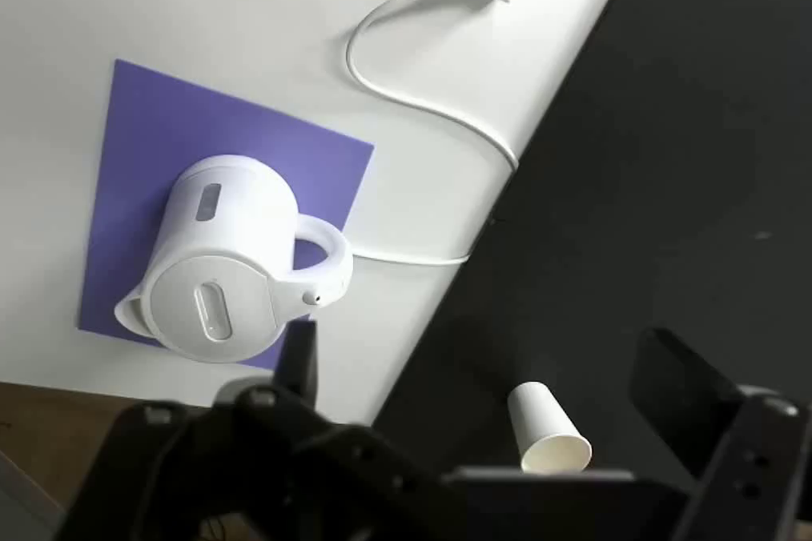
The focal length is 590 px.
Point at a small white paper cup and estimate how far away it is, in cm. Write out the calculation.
Position in the image: (540, 424)
Edge pixels: (514, 435), (572, 422)
Size in the image = sqrt((572 - 514)^2 + (435 - 422)^2) = 59 px
Physical size ≈ 7.2 cm
Distance = focal length * physical size / size in the image = 590 * 7.2 / 59 = 72.0 cm
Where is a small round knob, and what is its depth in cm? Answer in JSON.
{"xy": [310, 297], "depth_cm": 49.3}
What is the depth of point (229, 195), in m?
0.523
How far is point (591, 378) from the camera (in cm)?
80.6
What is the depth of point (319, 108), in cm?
58.1
